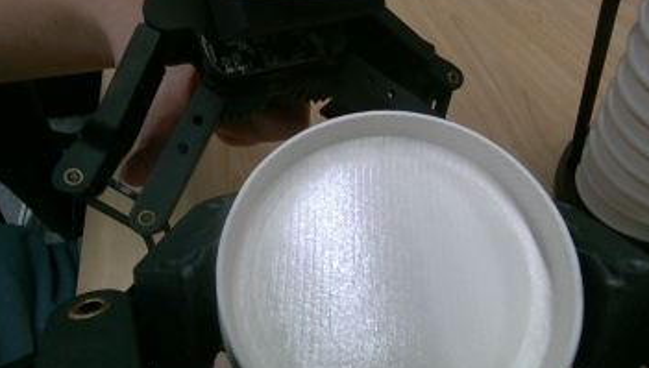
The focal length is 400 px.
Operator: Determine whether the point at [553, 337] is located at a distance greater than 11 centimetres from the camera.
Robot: Nope.
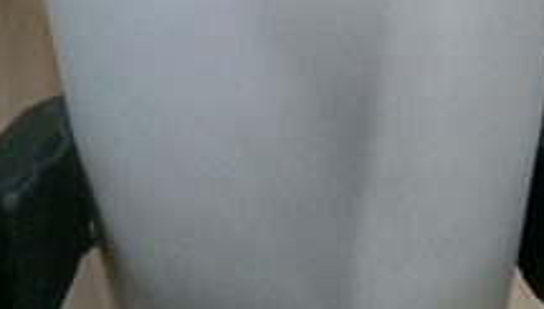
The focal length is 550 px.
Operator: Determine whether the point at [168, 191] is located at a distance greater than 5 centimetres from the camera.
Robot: Yep.
